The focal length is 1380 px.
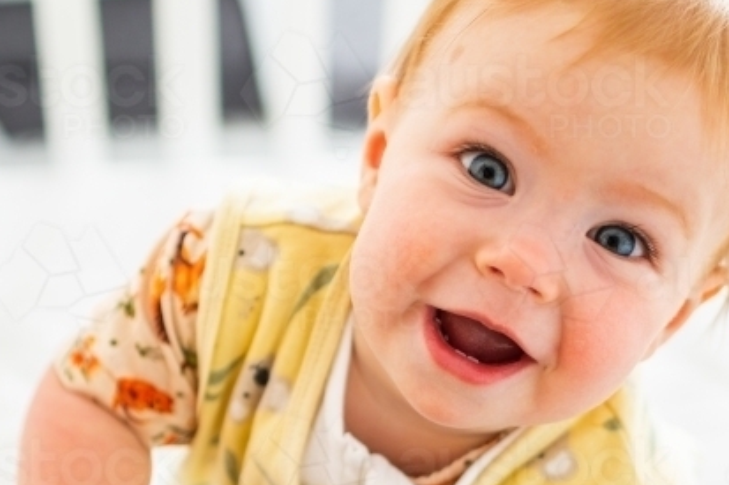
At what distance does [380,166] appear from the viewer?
58 centimetres

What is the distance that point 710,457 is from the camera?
1133mm

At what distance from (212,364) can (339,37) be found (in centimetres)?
128

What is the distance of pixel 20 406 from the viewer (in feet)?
3.83

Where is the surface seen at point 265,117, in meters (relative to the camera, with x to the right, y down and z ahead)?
(-0.14, -0.18, 2.00)

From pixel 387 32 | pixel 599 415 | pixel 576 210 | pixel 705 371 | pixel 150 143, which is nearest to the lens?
pixel 576 210

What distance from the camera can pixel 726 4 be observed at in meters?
0.51

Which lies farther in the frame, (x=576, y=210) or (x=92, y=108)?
(x=92, y=108)

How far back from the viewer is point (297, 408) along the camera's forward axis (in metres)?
0.62

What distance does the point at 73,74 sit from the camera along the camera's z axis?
1.39 meters

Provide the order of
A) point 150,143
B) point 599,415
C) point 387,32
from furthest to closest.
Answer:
point 150,143, point 387,32, point 599,415

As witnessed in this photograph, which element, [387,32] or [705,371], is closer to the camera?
[705,371]

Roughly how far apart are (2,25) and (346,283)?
1.37 meters

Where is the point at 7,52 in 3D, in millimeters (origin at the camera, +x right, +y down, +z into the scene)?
(-465, -246, 1861)

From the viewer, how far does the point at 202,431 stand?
2.19ft

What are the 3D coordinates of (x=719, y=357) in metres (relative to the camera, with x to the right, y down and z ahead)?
(0.33, 0.10, 1.25)

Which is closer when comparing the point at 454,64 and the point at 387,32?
the point at 454,64

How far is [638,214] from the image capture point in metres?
0.50

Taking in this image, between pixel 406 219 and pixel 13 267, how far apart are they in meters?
0.87

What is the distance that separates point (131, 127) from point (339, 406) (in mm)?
1297

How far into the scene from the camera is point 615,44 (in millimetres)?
499

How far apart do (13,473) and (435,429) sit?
0.57 metres

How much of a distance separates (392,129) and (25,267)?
2.71 ft
